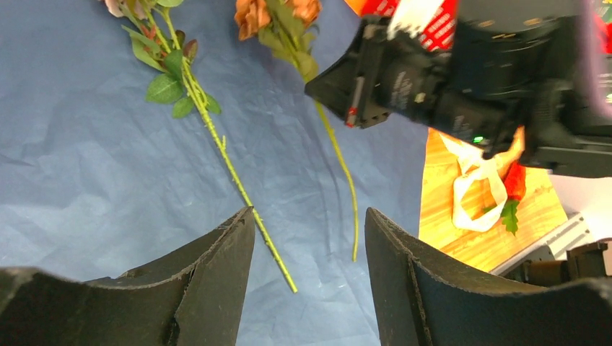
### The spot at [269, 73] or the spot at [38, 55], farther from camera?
The spot at [269, 73]

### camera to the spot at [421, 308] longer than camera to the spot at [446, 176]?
No

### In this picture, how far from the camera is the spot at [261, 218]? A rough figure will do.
0.35 m

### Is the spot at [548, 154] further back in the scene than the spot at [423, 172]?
No

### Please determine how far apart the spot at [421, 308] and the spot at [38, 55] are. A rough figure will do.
0.39 m

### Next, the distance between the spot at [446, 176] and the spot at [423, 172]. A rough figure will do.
0.05 m

